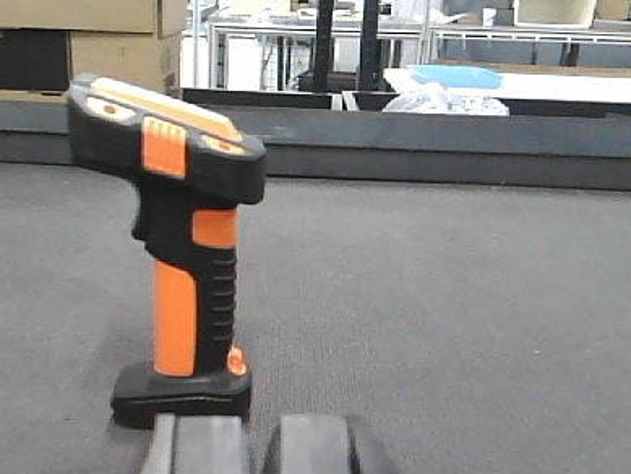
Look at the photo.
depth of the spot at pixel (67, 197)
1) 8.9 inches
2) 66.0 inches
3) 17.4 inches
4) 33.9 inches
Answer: 4
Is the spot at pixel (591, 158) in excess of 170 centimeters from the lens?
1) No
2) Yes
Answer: 1
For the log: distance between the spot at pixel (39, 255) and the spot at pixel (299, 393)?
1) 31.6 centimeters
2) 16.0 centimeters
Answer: 1
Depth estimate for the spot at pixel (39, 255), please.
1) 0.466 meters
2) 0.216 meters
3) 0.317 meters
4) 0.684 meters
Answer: 4
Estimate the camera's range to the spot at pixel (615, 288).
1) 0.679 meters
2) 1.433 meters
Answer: 1
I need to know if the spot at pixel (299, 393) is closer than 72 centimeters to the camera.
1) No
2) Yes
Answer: 2
